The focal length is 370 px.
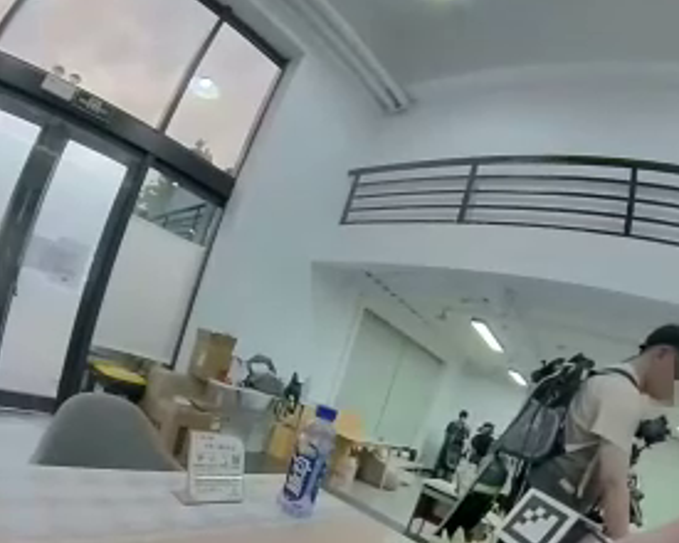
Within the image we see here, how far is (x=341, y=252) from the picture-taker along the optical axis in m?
4.386

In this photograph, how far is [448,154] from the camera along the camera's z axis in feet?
14.324

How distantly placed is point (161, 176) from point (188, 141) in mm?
485

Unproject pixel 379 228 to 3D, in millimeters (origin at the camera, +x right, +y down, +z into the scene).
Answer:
(422, -471, 4205)

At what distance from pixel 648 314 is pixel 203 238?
4210 millimetres

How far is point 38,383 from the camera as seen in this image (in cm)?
258.4

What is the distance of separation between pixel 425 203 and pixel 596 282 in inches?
79.27

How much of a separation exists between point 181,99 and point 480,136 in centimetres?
310.3

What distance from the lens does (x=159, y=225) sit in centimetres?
362.9

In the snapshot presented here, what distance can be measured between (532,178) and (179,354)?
3.879m

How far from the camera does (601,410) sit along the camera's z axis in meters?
1.060

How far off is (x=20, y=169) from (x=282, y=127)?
264.0 centimetres

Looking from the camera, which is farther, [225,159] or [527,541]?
[225,159]

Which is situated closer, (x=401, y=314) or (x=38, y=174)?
(x=38, y=174)

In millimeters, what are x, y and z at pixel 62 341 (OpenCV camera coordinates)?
(-2416, 445, 2793)

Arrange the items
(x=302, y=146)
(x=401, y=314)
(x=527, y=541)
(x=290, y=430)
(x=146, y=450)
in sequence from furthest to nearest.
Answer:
(x=401, y=314) → (x=302, y=146) → (x=290, y=430) → (x=146, y=450) → (x=527, y=541)

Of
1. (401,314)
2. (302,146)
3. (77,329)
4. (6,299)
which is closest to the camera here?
(6,299)

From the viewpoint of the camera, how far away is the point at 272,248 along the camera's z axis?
4.265 metres

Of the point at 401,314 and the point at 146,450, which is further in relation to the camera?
the point at 401,314

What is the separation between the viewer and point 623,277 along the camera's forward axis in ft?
8.401

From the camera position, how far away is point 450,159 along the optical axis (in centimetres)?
420.2

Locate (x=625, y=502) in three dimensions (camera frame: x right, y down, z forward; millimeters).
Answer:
(948, 643, 871)

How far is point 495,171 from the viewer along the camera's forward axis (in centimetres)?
388.8
